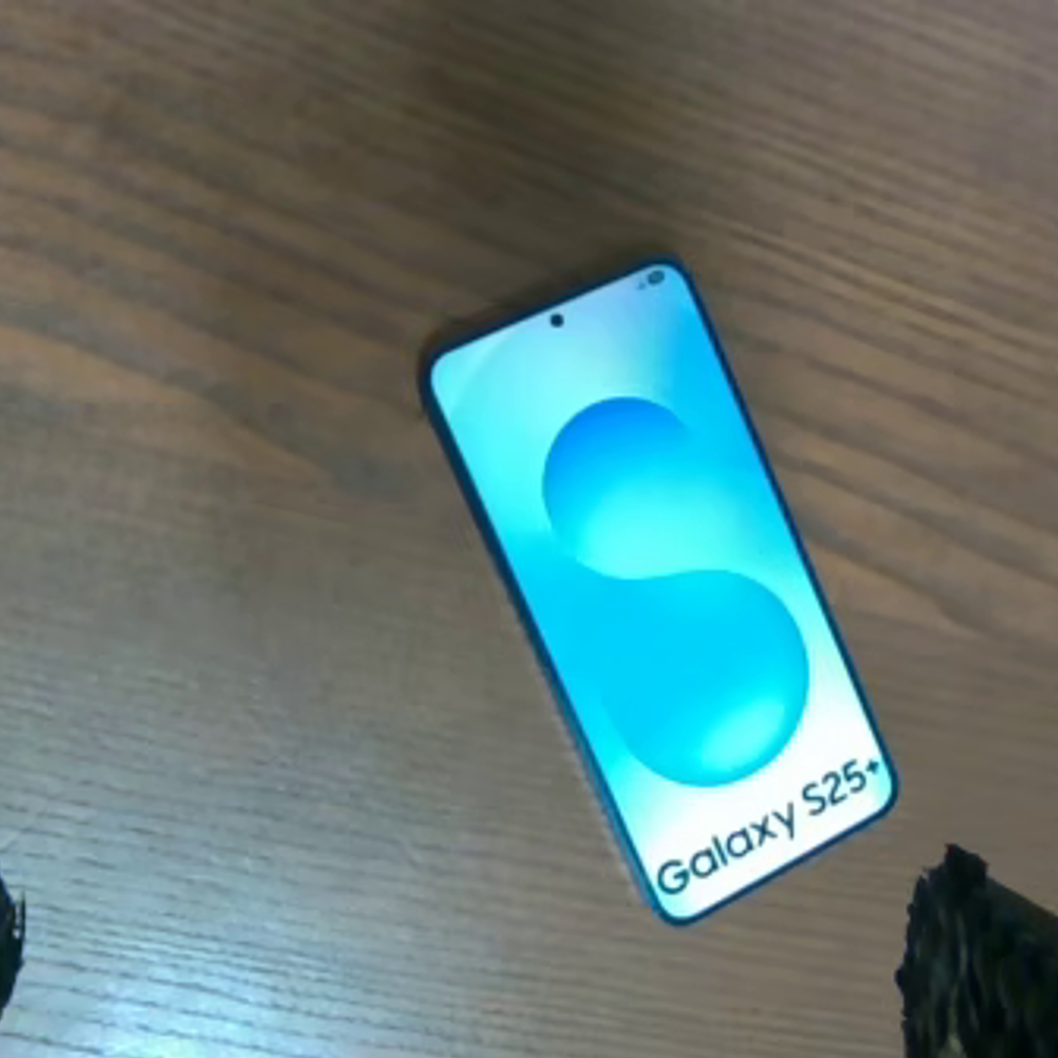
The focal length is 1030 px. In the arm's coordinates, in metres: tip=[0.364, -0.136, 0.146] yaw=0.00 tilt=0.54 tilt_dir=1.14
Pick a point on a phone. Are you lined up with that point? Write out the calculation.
Phone: pixel (580, 395)
Where the gripper would land: (293, 727)
Offset right in the picture ≈ 0.067 m
Offset up in the picture ≈ 0.082 m
Picture right, in the arm's axes = (cos(yaw), sin(yaw)) = (cos(0.00), sin(0.00)) = (1.000, 0.000)
Picture up, in the arm's axes = (-sin(yaw), cos(yaw)) = (0.000, 1.000)
Move = offset right · picture right + offset up · picture up = 0.067 · (1.000, 0.000) + 0.082 · (0.000, 1.000) = (0.067, 0.082) m
Goal = tip + move = (0.364, -0.136) + (0.067, 0.082) = (0.431, -0.054) m
Length of the move = √(0.067² + 0.082²) = 0.106 m
Lined up (within 0.02 m)? 0.106 ≥ 0.02, so no
